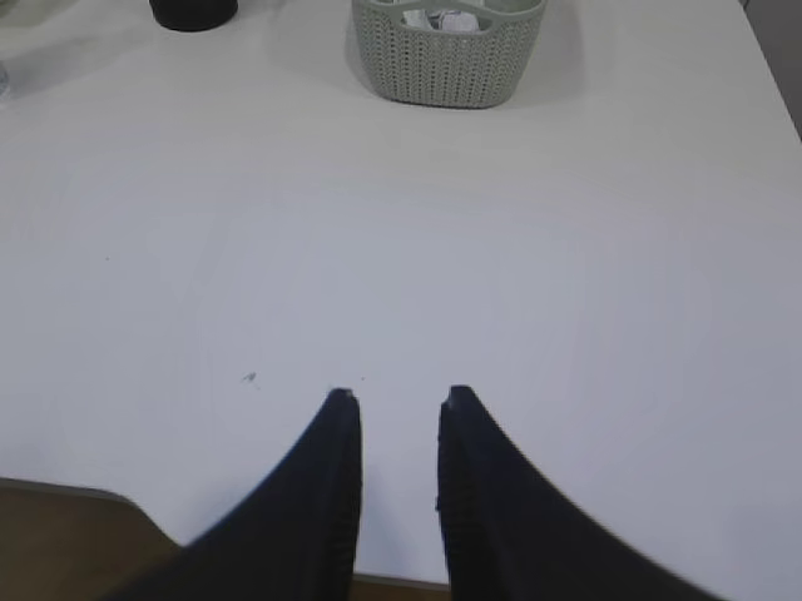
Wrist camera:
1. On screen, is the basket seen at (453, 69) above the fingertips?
yes
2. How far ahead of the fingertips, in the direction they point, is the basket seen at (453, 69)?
39.7 cm
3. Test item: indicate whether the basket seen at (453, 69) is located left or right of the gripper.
right
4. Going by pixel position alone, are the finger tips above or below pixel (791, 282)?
below
